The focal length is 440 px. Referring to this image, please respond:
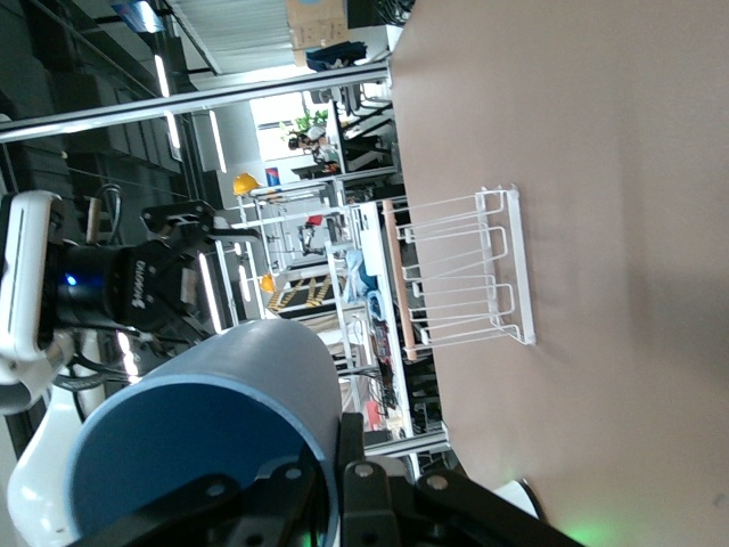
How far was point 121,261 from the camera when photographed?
1.120 ft

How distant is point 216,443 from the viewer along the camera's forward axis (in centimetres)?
18.9

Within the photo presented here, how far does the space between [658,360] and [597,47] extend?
29.2 cm

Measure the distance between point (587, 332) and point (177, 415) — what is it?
47.1 centimetres

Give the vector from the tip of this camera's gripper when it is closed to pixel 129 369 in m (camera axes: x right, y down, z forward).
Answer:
(-0.174, 0.014, 0.176)

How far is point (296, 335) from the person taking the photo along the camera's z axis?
0.591 feet

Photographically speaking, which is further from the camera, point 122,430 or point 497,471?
point 497,471

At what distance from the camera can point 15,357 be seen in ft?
0.999

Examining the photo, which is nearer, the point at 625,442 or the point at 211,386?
the point at 211,386

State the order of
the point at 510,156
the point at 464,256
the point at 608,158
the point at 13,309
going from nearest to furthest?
the point at 13,309 < the point at 608,158 < the point at 510,156 < the point at 464,256

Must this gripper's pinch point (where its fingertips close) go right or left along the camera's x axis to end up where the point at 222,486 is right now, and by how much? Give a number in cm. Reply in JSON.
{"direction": "left", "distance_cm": 2.6}

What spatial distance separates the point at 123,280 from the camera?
339mm

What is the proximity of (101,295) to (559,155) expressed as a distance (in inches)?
18.60

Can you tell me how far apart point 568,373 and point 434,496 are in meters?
0.530

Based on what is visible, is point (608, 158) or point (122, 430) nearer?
point (122, 430)

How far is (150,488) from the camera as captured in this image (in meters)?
0.158

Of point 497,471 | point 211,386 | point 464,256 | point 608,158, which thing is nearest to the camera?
point 211,386

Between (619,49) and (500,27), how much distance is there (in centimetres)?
24.6

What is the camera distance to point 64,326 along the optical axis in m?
0.334

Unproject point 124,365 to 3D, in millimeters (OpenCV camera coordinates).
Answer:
(-190, 71, 343)

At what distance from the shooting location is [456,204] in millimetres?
915

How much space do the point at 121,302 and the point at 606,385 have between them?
0.491 meters

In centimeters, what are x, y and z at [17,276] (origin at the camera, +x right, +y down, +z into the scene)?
(-24.7, 0.1, 30.8)

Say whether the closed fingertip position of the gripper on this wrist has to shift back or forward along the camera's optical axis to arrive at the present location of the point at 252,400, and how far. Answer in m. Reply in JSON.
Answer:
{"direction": "forward", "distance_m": 0.046}

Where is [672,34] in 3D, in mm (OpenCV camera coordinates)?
(223, -176, 319)

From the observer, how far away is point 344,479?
0.115 m

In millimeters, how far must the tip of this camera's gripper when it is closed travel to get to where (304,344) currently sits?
37
